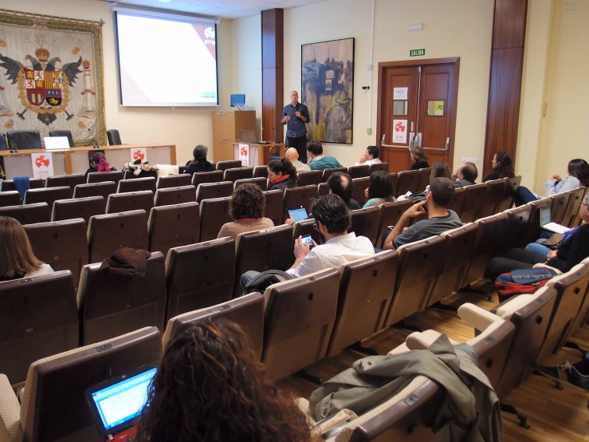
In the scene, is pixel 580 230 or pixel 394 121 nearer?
pixel 580 230

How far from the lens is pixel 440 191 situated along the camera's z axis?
3.48 meters

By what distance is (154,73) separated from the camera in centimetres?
1081

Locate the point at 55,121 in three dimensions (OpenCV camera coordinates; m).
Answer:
(-4.69, -1.95, 9.50)

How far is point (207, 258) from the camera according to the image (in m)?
2.93

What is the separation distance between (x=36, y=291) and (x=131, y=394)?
1.01 metres

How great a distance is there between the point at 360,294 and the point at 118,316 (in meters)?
1.32

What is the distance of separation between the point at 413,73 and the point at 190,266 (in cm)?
718

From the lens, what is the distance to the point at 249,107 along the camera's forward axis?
39.7ft

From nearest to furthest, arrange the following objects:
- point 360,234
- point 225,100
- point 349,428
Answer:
point 349,428
point 360,234
point 225,100

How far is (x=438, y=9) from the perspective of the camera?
8.22 m

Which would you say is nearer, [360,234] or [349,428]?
[349,428]

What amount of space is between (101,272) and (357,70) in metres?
8.18

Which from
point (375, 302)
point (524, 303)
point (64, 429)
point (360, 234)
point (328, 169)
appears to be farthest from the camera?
point (328, 169)

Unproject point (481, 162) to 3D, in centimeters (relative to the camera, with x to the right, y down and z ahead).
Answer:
(310, -97, 804)

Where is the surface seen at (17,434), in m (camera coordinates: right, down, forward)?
(-0.89, 0.68, 1.54)

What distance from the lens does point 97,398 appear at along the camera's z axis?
151 centimetres

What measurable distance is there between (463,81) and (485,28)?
0.87m

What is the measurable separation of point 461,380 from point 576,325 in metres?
1.94

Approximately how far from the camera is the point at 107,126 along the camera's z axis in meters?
10.3

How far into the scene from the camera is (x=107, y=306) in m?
2.53

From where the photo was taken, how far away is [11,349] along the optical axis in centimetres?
229

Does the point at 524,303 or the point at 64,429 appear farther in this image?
the point at 524,303
